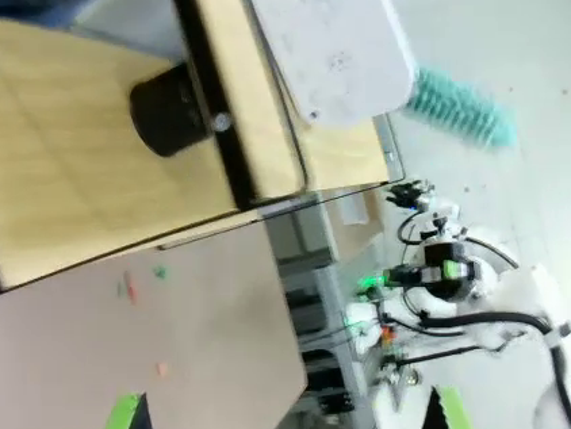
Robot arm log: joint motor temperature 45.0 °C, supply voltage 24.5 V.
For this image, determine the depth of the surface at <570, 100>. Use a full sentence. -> Along the camera's viewing axis, the surface at <570, 100> is 319 centimetres out.
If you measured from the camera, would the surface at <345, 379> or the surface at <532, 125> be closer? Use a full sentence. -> Of the two, the surface at <345, 379> and the surface at <532, 125>, the one nearest the camera is the surface at <345, 379>.
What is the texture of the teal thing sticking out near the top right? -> Bristly, like a brush
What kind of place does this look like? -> A robotics lab or workshop
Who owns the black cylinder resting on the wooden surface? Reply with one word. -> Unknown
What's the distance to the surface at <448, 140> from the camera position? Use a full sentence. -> The camera sees the surface at <448, 140> at a depth of 361 centimetres.
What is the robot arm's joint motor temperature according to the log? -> 45.0 °C
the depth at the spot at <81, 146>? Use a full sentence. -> The distance from the camera to the spot at <81, 146> comes out to 37 centimetres.
